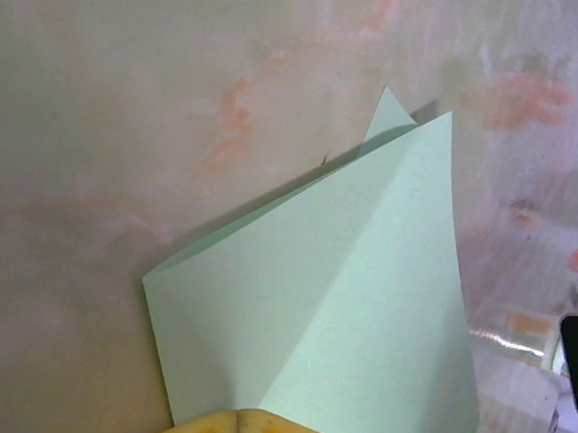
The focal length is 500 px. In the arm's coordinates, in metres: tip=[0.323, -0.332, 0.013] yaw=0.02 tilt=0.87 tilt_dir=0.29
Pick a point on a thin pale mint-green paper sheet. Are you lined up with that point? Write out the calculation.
Thin pale mint-green paper sheet: pixel (315, 311)
Going straight down, the gripper lands at: (238, 404)
Gap right in the picture ≈ 0.022 m
Gap up in the picture ≈ 0.012 m
Picture right, in the arm's axes = (cos(yaw), sin(yaw)) = (cos(0.02), sin(0.02)) = (1.000, 0.020)
Picture up, in the arm's axes = (-sin(yaw), cos(yaw)) = (-0.020, 1.000)
Move = gap right × picture right + gap up × picture up = 0.022 × (1.000, 0.020) + 0.012 × (-0.020, 1.000) = (0.022, 0.012) m
Goal = tip + move = (0.323, -0.332) + (0.022, 0.012) = (0.345, -0.320) m
Length of the move = √(0.022² + 0.012²) = 0.025 m
Lined up (within 0.02 m)? 0.025 ≥ 0.02, so no
